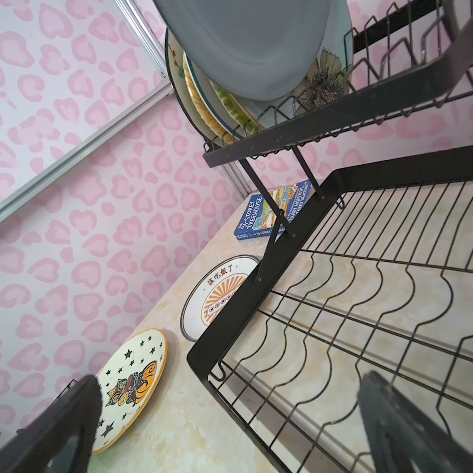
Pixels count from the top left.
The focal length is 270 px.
teleop check: sideways distance from claw to the rack at (396,284)? 21.5 cm right
